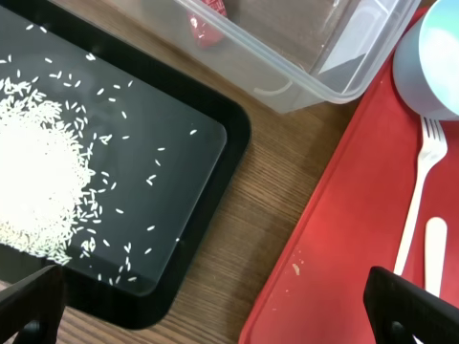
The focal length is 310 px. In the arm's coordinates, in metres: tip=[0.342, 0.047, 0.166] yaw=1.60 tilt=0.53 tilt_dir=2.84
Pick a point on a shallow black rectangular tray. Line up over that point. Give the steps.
Shallow black rectangular tray: at (133, 307)
Going straight down, the gripper lands at: (178, 219)
Error right in the image: about -0.036 m
Error up in the image: about -0.069 m
Image right, in the arm's axes = (cos(yaw), sin(yaw)) = (cos(1.60), sin(1.60)) = (-0.029, 1.000)
Image up, in the arm's axes = (-sin(yaw), cos(yaw)) = (-1.000, -0.029)
Move = error right * image right + error up * image up = -0.036 * (-0.029, 1.000) + (-0.069) * (-1.000, -0.029) = (0.070, -0.034) m
New position = tip + move = (0.342, 0.047) + (0.070, -0.034) = (0.412, 0.013) m
Length of the move = sqrt(0.070^2 + (-0.034)^2) = 0.078 m
Lined up before the move (within 0.02 m)? 0.078 >= 0.02, so no
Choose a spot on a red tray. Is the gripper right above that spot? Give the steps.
Red tray: at (309, 311)
Going straight down, the gripper lands at: (178, 219)
Error right in the image: about 0.123 m
Error up in the image: about -0.089 m
Image right, in the arm's axes = (cos(yaw), sin(yaw)) = (cos(1.60), sin(1.60)) = (-0.029, 1.000)
Image up, in the arm's axes = (-sin(yaw), cos(yaw)) = (-1.000, -0.029)
Move = error right * image right + error up * image up = 0.123 * (-0.029, 1.000) + (-0.089) * (-1.000, -0.029) = (0.085, 0.126) m
New position = tip + move = (0.342, 0.047) + (0.085, 0.126) = (0.427, 0.173) m
Length of the move = sqrt(0.085^2 + 0.126^2) = 0.152 m
Lined up (within 0.02 m)? 0.152 >= 0.02, so no
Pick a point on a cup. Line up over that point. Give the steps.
Cup: at (458, 58)
Going straight down, the gripper lands at: (178, 219)
Error right in the image: about 0.288 m
Error up in the image: about 0.164 m
Image right, in the arm's axes = (cos(yaw), sin(yaw)) = (cos(1.60), sin(1.60)) = (-0.029, 1.000)
Image up, in the arm's axes = (-sin(yaw), cos(yaw)) = (-1.000, -0.029)
Move = error right * image right + error up * image up = 0.288 * (-0.029, 1.000) + 0.164 * (-1.000, -0.029) = (-0.172, 0.283) m
New position = tip + move = (0.342, 0.047) + (-0.172, 0.283) = (0.170, 0.330) m
Length of the move = sqrt((-0.172)^2 + 0.283^2) = 0.331 m
Lined up before the move (within 0.02 m)? 0.331 >= 0.02, so no
